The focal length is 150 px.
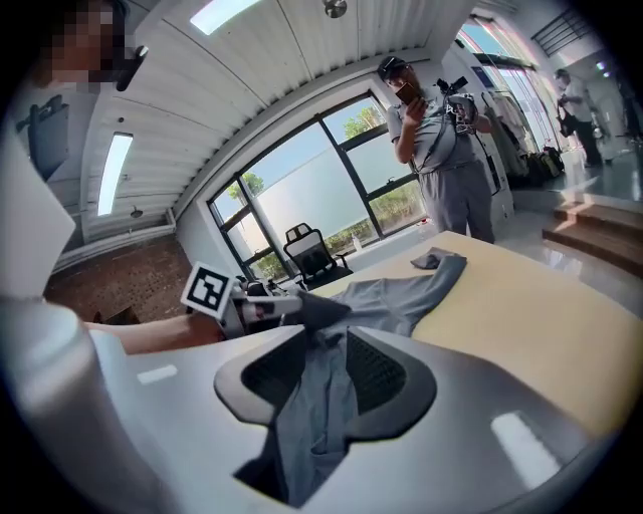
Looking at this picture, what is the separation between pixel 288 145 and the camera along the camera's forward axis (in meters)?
2.032

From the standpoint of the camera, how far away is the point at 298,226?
1866 millimetres

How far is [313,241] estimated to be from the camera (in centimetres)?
188.0

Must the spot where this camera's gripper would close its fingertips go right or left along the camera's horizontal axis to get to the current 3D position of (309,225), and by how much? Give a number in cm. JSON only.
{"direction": "left", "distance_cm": 26.4}

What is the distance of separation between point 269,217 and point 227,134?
4.719 ft

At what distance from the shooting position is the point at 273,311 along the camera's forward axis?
22.1 centimetres

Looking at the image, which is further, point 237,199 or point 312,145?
point 237,199

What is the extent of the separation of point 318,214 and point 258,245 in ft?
4.048

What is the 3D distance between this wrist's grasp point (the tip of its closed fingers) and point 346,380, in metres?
0.208

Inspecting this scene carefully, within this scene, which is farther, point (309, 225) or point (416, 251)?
point (309, 225)

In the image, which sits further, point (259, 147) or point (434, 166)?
point (259, 147)

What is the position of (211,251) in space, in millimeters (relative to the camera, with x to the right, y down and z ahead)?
(-2168, -47, 2446)

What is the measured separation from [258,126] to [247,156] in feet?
1.672

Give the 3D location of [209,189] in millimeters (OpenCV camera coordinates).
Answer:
(-2033, -1122, 2122)

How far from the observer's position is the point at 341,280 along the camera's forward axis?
0.674 m

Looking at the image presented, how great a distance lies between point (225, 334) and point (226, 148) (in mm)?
2664

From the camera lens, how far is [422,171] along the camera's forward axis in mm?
711

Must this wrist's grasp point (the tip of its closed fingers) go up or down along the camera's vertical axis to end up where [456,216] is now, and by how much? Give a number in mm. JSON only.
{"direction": "up", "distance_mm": 250}

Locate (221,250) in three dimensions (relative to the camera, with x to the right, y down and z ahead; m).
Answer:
(-1.923, -0.064, 2.441)

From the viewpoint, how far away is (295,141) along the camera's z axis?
2002mm

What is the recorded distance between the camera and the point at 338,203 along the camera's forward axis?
218.8 centimetres

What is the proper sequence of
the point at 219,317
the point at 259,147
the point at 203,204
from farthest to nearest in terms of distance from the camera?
the point at 203,204, the point at 259,147, the point at 219,317

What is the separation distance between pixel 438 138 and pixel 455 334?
32.37 inches

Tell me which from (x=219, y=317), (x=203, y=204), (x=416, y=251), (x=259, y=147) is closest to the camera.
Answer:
(x=219, y=317)

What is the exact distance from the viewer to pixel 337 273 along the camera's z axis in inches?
66.25

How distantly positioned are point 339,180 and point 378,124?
1.030 metres

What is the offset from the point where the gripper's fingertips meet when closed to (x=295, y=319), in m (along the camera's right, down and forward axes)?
(-0.049, 0.066, 0.152)
